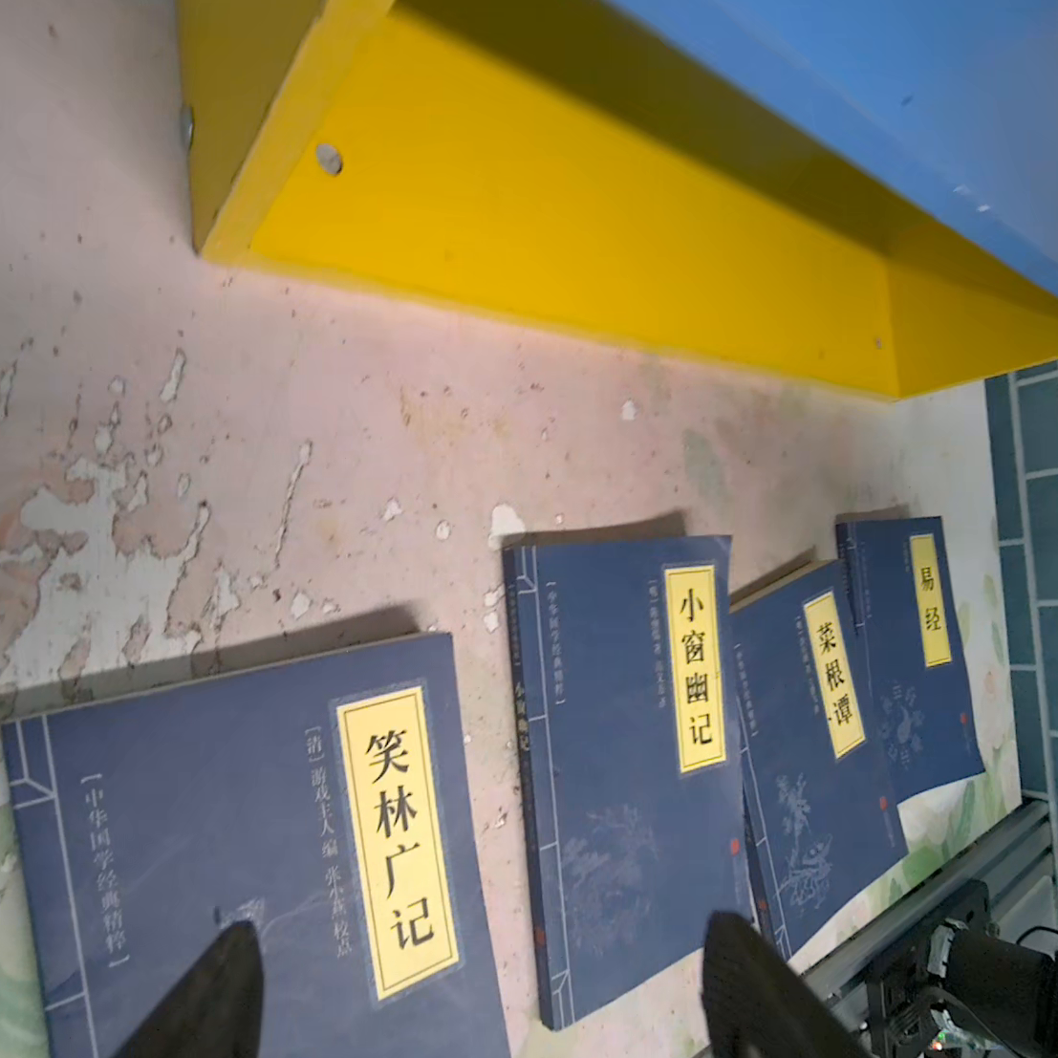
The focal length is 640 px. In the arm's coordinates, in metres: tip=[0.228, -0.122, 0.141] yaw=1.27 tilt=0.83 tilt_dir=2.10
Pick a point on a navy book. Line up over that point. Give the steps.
Navy book: at (260, 796)
Spot straight below the gripper: (231, 801)
Error right in the picture ≈ 0.009 m
Error up in the picture ≈ 0.001 m
Picture right, in the arm's axes = (cos(yaw), sin(yaw)) = (cos(1.27), sin(1.27)) = (0.296, 0.955)
Picture up, in the arm's axes = (-sin(yaw), cos(yaw)) = (-0.955, 0.296)
Move = error right × picture right + error up × picture up = 0.009 × (0.296, 0.955) + 0.001 × (-0.955, 0.296) = (0.002, 0.009) m
New position = tip + move = (0.228, -0.122) + (0.002, 0.009) = (0.230, -0.113) m
Length of the move = √(0.002² + 0.009²) = 0.009 m
Already lined up (within 0.02 m)? 0.009 < 0.02, so yes
